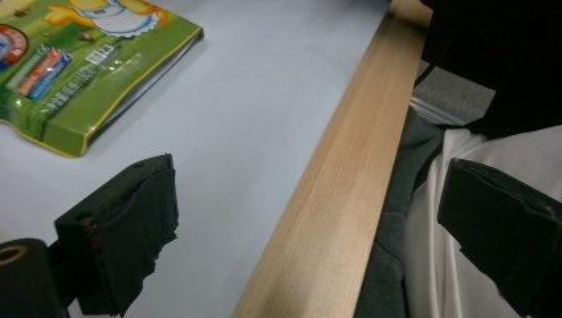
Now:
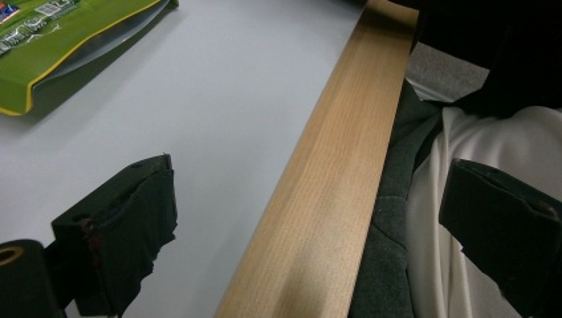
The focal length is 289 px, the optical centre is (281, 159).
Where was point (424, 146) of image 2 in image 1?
[425, 166]
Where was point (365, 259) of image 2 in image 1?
[367, 275]
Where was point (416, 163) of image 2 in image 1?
[416, 183]
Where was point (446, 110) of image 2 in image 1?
[448, 132]
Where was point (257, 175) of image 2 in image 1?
[270, 193]
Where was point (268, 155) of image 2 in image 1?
[280, 175]
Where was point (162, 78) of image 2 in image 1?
[186, 101]
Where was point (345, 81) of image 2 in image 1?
[353, 105]
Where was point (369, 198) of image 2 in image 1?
[373, 217]
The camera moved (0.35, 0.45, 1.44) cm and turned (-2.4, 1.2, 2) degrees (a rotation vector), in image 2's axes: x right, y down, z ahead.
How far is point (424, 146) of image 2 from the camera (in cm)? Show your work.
In image 1: (425, 166)
Lens distortion: small
Without the rotation = (425, 166) rotated by (2.4, -1.2, -2) degrees = (417, 149)
Disparity in x = 417 - 424 = -7 px, too small to triangulate
Depth ≈ 24.0 cm
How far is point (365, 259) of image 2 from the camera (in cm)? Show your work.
In image 1: (367, 275)
Lens distortion: small
Without the rotation = (367, 275) rotated by (2.4, -1.2, -2) degrees = (363, 258)
Disparity in x = 363 - 365 = -2 px, too small to triangulate
Depth ≈ 16.6 cm
